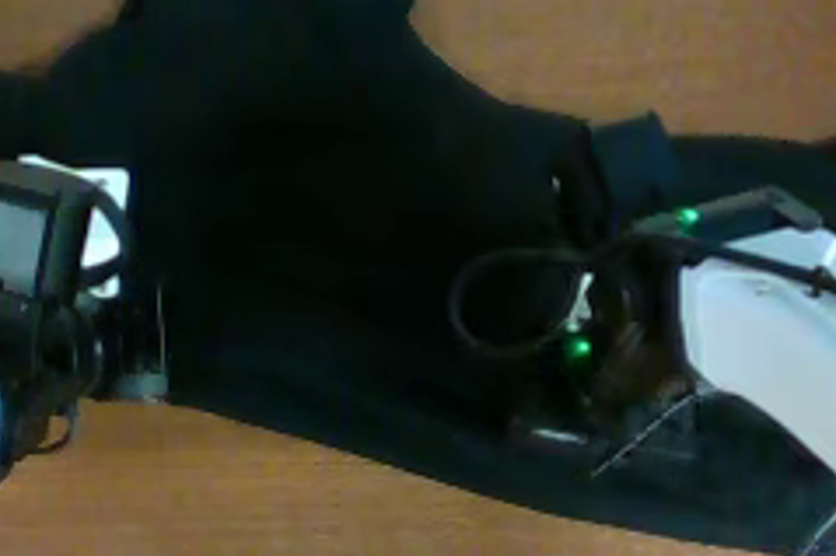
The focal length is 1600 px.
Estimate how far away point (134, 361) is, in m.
0.849
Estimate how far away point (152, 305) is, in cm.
84.2
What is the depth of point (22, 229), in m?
0.726
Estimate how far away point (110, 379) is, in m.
0.850
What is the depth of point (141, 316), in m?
0.845
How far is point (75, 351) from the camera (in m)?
0.805
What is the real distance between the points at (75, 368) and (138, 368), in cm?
5.4
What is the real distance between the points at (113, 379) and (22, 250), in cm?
14.7
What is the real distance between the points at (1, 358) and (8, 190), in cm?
8.1
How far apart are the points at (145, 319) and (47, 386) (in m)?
0.124
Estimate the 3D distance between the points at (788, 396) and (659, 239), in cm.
9.5
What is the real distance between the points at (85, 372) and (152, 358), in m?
0.045
